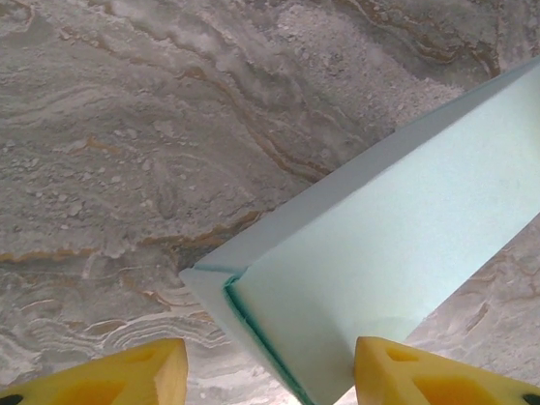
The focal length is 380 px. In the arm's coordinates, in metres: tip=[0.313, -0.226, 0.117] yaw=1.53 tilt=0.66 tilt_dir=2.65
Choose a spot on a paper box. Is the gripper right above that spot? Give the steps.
Paper box: pixel (405, 227)
Going straight down, the gripper lands at: (265, 357)
Offset right in the image: about 0.042 m
Offset up in the image: about 0.034 m
Image right, in the arm's axes = (cos(yaw), sin(yaw)) = (cos(1.53), sin(1.53)) = (0.041, 0.999)
Image up, in the arm's axes = (-sin(yaw), cos(yaw)) = (-0.999, 0.041)
Move = offset right * image right + offset up * image up = 0.042 * (0.041, 0.999) + 0.034 * (-0.999, 0.041) = (-0.032, 0.043) m
Goal = tip + move = (0.313, -0.226) + (-0.032, 0.043) = (0.281, -0.183) m
Length of the move = sqrt((-0.032)^2 + 0.043^2) = 0.054 m
Lined up (within 0.02 m)? 0.054 >= 0.02, so no
